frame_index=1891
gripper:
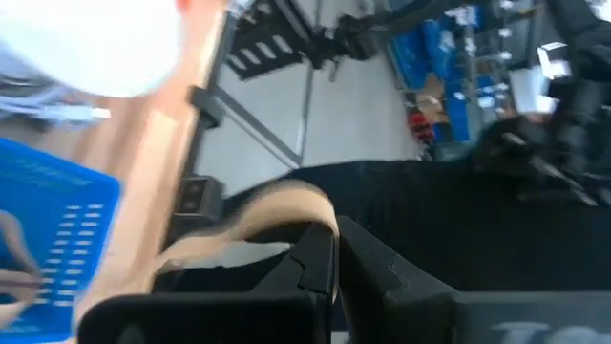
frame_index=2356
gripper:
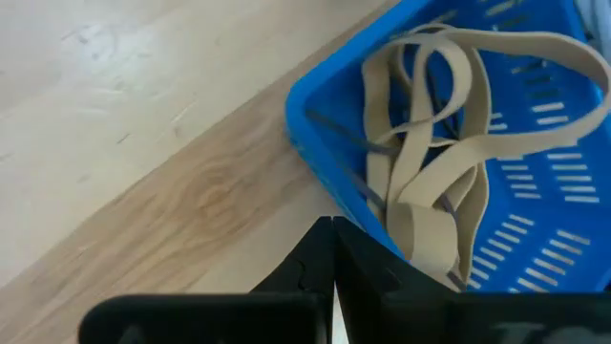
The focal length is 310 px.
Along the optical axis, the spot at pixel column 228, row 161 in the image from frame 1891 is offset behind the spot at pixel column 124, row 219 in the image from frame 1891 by 4.3 feet.
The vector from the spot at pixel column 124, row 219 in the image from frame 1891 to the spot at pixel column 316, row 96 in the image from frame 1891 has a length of 8.0 feet.
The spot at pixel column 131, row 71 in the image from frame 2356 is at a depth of 0.4 feet.
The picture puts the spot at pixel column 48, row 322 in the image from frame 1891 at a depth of 0.7 feet.
